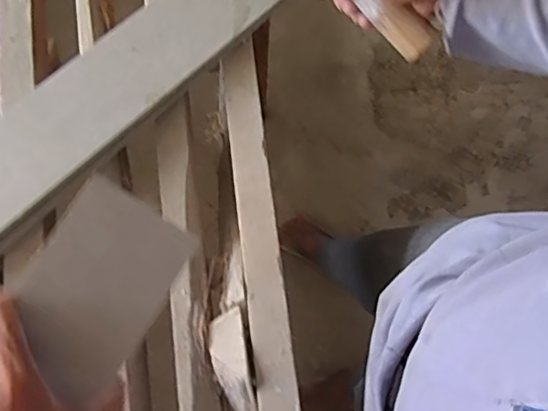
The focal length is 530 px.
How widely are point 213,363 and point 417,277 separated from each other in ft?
0.70

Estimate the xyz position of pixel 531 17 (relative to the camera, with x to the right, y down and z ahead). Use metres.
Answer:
(0.191, -0.140, 0.384)

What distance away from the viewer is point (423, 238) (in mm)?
603

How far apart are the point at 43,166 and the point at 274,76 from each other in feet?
3.20

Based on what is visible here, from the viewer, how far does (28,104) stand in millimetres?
531

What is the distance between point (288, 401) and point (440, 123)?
1147 mm

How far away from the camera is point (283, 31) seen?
1379 millimetres

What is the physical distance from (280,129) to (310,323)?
1.683 feet

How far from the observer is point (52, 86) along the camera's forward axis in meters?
0.53

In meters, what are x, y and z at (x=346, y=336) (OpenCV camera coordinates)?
(0.173, 0.308, 1.281)

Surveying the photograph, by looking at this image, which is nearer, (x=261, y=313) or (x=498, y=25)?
(x=498, y=25)

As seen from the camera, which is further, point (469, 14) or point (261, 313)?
point (261, 313)

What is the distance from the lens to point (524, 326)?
0.28 meters

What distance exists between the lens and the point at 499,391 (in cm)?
27.1

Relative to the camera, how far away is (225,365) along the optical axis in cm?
50.6

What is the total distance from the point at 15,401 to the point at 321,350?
3.285 feet

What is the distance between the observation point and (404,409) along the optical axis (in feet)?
1.17

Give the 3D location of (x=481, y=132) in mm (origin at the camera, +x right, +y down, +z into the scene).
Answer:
(581, -207, 1471)

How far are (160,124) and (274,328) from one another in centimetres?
24.2

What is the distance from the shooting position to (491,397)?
0.907 ft
